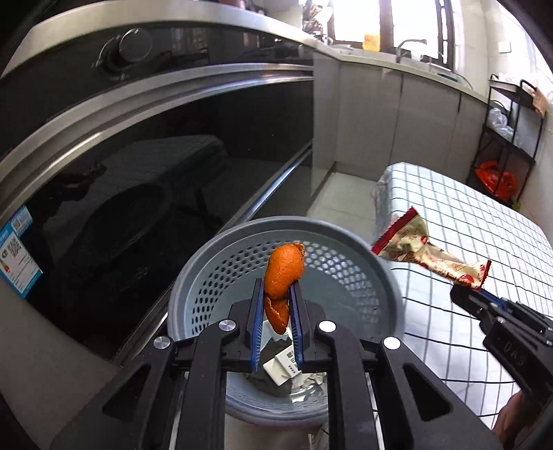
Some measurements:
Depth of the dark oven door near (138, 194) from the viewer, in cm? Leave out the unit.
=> 22.4
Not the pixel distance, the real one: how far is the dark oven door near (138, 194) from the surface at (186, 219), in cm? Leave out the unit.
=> 10.5
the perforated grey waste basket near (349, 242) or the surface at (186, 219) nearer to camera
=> perforated grey waste basket near (349, 242)
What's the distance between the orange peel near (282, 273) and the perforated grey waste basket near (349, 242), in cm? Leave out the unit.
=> 18.9
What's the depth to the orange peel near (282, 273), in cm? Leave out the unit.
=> 11.3
